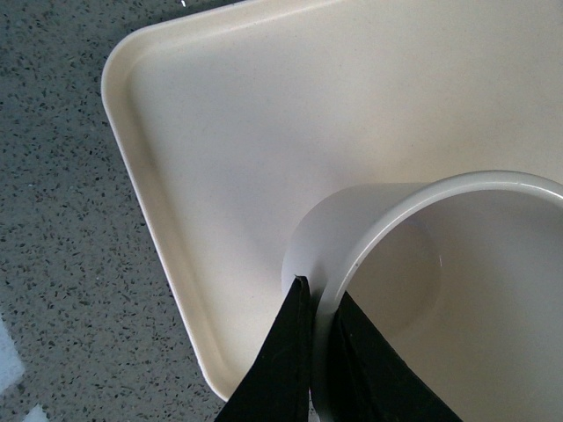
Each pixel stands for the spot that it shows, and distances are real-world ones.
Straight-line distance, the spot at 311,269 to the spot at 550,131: 21.6 cm.
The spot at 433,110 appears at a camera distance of 21.3 cm.
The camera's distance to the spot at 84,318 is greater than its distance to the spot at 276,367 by 12.4 cm.
